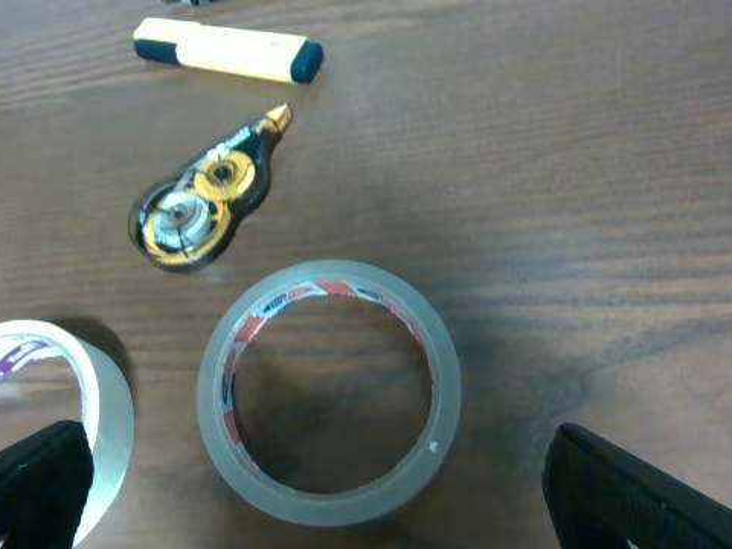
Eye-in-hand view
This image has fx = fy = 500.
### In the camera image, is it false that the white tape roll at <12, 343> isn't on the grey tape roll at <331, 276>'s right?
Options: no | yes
no

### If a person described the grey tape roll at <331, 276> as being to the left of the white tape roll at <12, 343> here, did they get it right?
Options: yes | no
no

